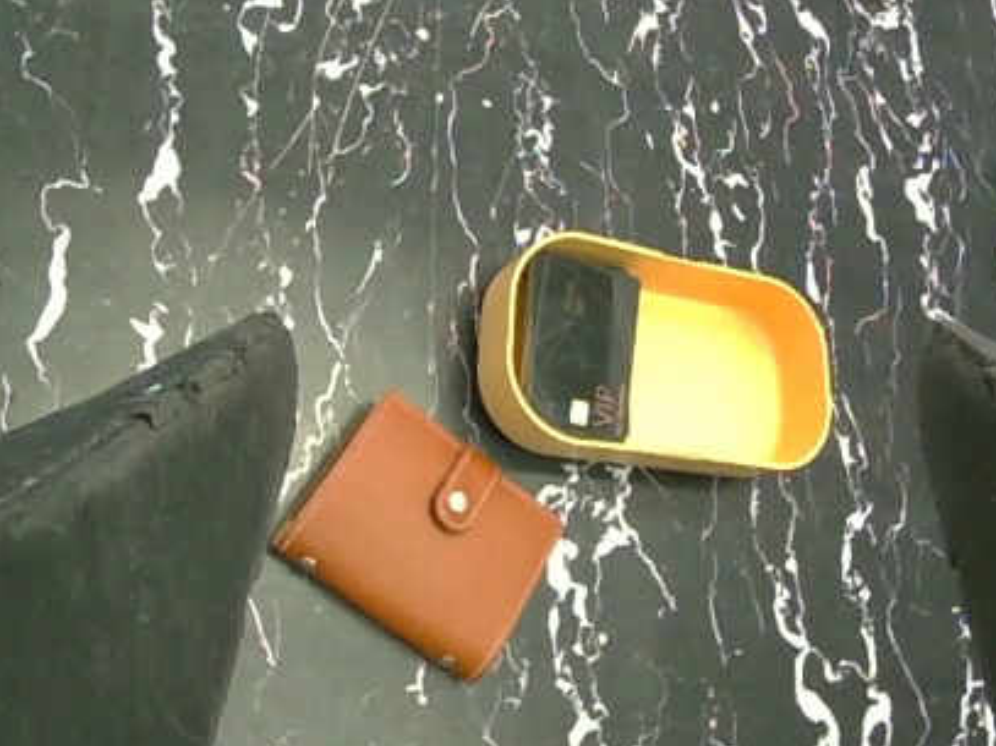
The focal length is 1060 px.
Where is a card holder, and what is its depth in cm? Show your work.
Position in the image: (419, 531)
Edges: (329, 468), (525, 605)
Span in the image = sqrt((525 - 329)**2 + (605 - 468)**2) = 239 px
Real span ~ 10.5 cm
Depth = focal length * real span / span in the image = 1060 * 10.5 / 239 = 46.6 cm
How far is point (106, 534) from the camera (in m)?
0.094
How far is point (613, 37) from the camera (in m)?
0.623
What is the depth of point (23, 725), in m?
0.081
